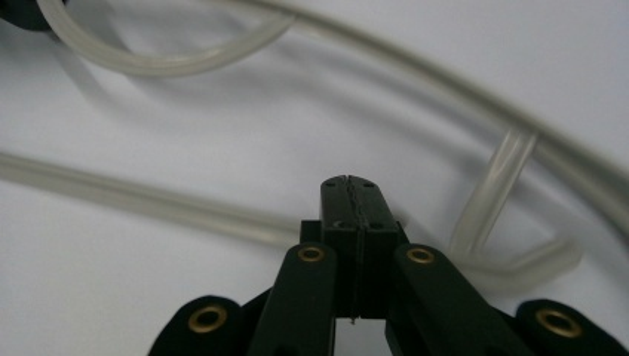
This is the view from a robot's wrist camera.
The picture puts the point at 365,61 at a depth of 17.5 centimeters.
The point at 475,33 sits 17.2 centimeters from the camera.
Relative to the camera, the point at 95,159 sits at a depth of 16.6 centimeters.
